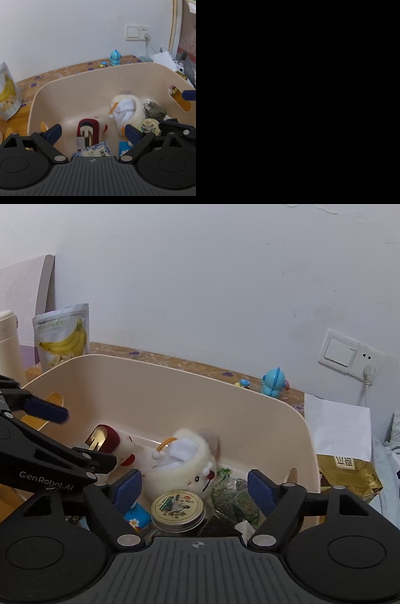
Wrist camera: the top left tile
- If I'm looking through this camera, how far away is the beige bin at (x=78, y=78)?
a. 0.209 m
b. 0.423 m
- a
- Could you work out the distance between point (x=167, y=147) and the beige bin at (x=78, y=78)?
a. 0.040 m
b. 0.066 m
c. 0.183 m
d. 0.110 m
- c
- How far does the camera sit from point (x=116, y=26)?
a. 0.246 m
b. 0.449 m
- b
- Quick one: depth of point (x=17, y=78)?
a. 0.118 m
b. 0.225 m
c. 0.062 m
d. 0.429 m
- d
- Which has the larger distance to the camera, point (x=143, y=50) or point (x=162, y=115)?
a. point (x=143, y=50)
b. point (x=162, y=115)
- a
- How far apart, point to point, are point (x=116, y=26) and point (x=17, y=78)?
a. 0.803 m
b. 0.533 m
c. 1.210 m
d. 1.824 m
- b
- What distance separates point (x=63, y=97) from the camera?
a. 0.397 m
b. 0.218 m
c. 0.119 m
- b
